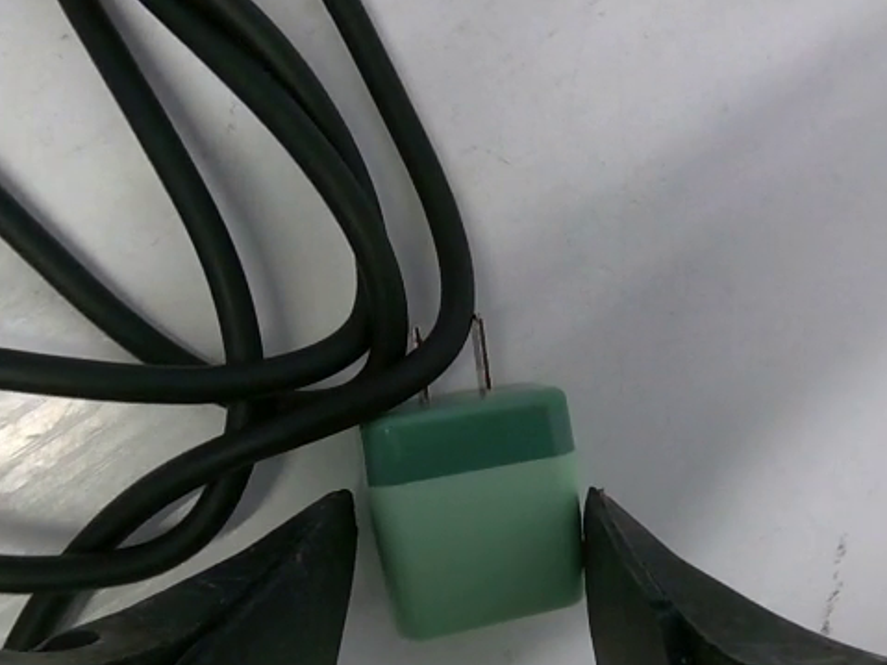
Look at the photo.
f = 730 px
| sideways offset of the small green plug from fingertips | right 2mm |
